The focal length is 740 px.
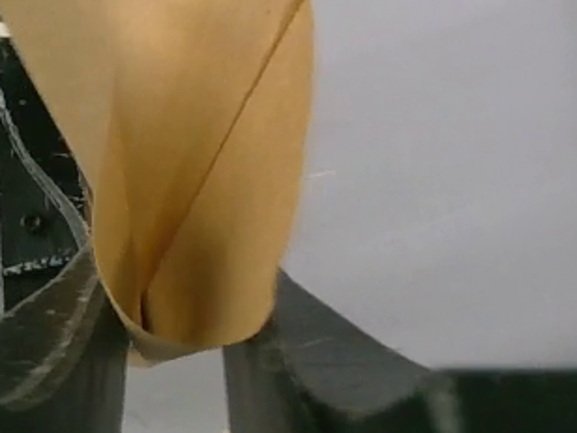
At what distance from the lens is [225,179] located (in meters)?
0.12

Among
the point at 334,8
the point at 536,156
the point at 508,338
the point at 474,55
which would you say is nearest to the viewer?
the point at 334,8

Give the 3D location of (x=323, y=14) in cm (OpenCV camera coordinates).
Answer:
(3.4, -20.1, 72.6)

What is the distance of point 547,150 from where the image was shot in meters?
0.84

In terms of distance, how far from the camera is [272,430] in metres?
0.08

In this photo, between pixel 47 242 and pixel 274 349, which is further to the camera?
pixel 47 242

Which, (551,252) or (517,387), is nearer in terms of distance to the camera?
(517,387)

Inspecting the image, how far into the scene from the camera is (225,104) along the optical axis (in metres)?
0.12

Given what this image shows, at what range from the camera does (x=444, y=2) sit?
0.75 meters

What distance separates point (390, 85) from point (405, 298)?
9.76 inches

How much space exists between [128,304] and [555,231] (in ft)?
2.70

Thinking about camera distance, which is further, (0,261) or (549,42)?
(549,42)

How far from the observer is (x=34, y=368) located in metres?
0.08

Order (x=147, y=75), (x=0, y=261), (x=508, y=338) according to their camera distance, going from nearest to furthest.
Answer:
(x=147, y=75) < (x=0, y=261) < (x=508, y=338)

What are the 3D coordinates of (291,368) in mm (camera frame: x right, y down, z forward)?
(0, 16, 79)

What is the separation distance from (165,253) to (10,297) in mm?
113

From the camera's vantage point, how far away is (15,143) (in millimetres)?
222

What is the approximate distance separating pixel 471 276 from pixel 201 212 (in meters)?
0.79

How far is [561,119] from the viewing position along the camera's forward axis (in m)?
0.83

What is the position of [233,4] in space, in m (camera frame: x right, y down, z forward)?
(-0.009, -0.036, 0.124)

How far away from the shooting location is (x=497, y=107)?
0.81 m

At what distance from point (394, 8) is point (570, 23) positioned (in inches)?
7.48

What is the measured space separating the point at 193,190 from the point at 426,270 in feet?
2.48
